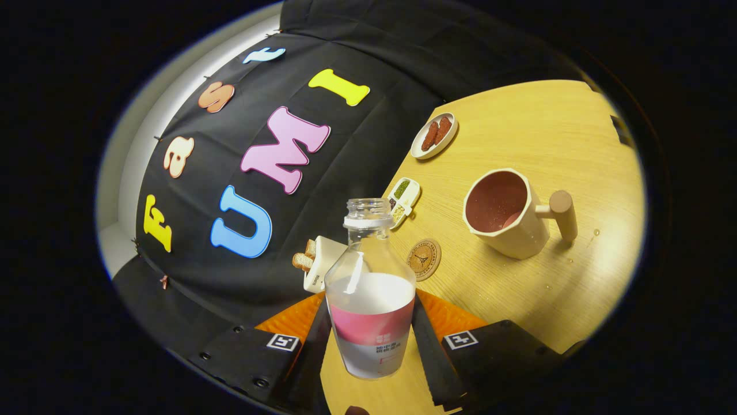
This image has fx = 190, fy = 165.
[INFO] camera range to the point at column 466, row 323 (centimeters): 8.4
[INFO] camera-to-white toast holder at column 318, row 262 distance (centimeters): 40.1
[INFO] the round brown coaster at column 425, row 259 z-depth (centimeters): 32.4
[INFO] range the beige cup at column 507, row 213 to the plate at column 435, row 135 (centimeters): 50.5
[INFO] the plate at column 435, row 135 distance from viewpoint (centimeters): 58.5
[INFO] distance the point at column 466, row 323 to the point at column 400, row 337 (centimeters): 5.0
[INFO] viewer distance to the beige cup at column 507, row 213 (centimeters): 19.7
